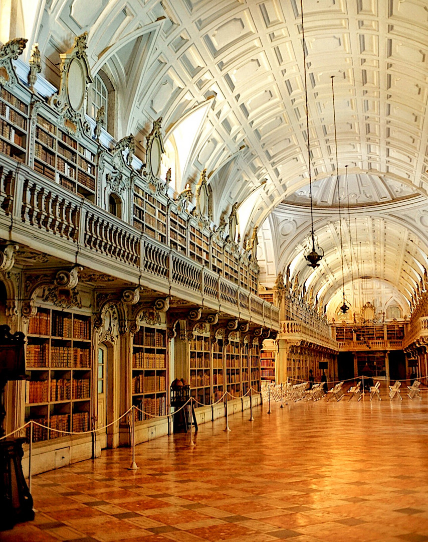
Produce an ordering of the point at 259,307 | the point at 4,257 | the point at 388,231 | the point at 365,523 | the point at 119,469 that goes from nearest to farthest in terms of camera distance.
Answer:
the point at 365,523, the point at 4,257, the point at 119,469, the point at 259,307, the point at 388,231

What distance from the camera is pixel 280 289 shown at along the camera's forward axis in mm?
30094

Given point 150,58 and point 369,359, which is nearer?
point 150,58

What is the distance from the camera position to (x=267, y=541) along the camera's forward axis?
16.2 ft

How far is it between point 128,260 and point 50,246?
2.48m

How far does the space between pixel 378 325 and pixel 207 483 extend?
49802 mm

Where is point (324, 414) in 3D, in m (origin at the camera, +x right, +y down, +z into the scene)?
(3.72, 4.84, 18.72)

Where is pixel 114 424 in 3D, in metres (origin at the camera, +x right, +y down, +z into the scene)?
(-2.10, 3.23, 11.66)

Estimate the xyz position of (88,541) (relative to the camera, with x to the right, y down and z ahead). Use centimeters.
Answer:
(-114, 247, 505)

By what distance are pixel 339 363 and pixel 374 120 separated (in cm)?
4236

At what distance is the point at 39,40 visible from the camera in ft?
32.4

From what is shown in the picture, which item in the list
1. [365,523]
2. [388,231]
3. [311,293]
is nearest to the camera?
[365,523]

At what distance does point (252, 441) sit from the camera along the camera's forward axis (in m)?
12.3

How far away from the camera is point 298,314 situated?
36.0 meters

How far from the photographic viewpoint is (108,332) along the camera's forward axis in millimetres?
11586

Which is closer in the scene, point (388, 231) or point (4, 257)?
point (4, 257)

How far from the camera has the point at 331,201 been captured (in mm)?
31344

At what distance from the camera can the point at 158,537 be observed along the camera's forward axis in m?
5.11

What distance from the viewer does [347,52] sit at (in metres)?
15.9

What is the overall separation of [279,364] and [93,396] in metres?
20.1

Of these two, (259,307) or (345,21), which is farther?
(259,307)

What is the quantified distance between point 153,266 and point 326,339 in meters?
37.2

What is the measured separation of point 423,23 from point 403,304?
45.3 metres
